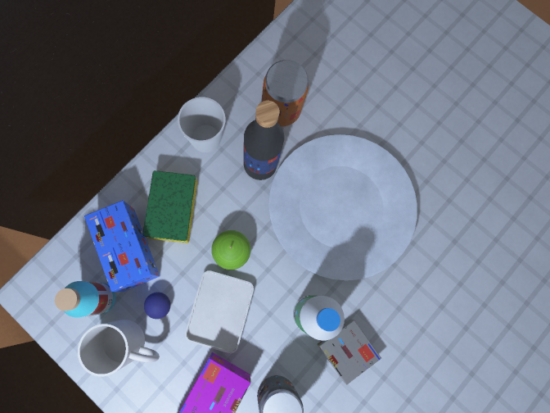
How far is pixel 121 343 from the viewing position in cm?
70.7

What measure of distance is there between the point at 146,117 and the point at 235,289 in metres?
0.786

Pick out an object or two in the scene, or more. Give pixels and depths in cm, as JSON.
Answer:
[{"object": "ball", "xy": [157, 305], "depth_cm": 68.7}, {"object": "sponge", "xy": [170, 206], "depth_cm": 72.2}, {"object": "bottle", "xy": [85, 299], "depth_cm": 60.6}]

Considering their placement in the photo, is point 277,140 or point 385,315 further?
point 385,315

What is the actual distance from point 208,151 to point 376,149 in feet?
0.974

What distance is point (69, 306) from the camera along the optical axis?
0.578 meters

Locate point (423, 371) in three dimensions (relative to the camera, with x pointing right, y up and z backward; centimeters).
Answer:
(24.2, -26.9, -73.9)

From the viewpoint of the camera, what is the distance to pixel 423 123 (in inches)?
32.44

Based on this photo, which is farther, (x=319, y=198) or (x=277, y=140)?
(x=319, y=198)

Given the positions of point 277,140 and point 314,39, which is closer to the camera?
point 277,140

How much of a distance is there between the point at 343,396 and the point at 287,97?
486 millimetres

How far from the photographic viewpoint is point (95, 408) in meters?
1.071

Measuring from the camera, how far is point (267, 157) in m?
0.654

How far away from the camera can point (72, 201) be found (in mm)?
1317

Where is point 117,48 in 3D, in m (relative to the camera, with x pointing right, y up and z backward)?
(-0.353, 0.353, -0.970)

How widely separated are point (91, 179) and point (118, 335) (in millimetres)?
741

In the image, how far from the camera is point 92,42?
88.8cm

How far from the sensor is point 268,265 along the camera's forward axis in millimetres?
754
